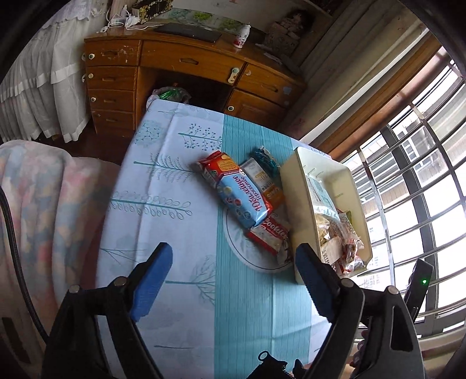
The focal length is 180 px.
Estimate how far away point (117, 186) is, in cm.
29.0
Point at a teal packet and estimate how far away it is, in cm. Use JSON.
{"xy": [265, 157], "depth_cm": 43.5}
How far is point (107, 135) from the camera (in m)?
1.005
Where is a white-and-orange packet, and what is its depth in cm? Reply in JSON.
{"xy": [262, 181], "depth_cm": 40.2}
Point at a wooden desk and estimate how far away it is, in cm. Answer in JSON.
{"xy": [175, 64], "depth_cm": 64.1}
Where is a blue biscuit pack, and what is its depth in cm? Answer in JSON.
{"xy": [243, 198], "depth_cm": 33.7}
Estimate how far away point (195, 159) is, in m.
0.381
